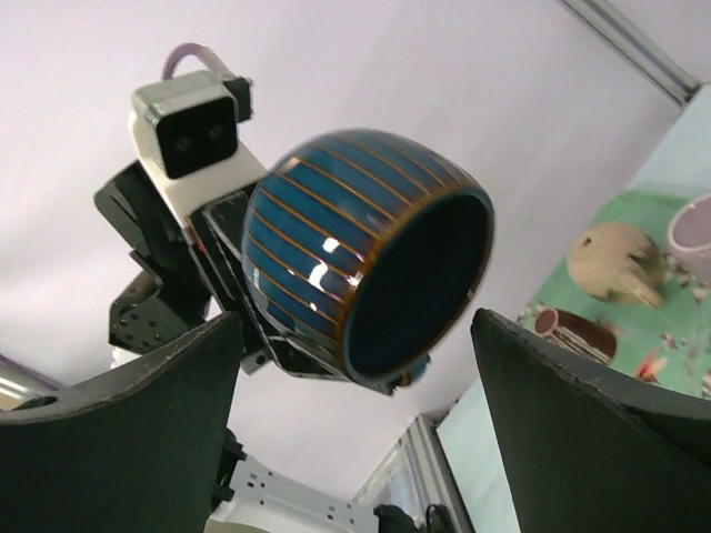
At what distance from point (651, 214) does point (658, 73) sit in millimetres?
254

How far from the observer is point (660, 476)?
0.06 meters

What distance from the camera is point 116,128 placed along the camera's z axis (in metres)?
0.65

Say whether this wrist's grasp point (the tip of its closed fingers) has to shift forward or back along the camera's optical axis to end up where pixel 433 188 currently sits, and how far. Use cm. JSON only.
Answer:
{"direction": "back", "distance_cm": 2.4}

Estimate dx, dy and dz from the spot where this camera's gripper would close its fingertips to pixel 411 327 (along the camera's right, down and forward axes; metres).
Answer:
(0.021, 0.006, 0.021)

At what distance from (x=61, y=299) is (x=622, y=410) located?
2.815 feet

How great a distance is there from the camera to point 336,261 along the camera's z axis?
4.69 inches

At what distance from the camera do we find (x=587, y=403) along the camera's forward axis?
0.07 m

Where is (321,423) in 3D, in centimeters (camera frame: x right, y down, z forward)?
(-7.7, 30.7, 86.1)

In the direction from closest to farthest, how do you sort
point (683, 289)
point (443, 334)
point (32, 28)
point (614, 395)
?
point (614, 395)
point (443, 334)
point (683, 289)
point (32, 28)

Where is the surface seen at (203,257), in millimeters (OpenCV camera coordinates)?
(-82, -6, 227)

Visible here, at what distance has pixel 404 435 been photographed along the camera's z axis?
2.863 feet

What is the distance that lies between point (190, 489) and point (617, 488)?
0.09 meters

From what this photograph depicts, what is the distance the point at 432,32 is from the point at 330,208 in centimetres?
63.4

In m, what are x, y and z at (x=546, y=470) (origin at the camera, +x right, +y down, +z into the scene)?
(0.040, 0.043, 0.093)

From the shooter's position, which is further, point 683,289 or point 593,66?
point 593,66

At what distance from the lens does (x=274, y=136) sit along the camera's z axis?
2.226 feet

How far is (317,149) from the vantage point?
5.42 inches

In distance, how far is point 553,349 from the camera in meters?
0.10

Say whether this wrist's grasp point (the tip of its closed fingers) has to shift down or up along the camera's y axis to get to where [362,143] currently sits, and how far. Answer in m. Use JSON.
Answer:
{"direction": "up", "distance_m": 0.056}

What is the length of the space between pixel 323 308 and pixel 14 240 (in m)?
0.79

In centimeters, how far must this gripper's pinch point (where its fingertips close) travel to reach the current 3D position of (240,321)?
3.9

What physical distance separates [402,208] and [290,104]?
23.87 inches

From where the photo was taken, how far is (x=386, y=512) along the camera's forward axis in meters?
0.56

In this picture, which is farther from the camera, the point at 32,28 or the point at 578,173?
the point at 578,173

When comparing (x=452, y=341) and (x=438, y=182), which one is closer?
(x=438, y=182)

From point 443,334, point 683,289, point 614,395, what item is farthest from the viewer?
point 683,289
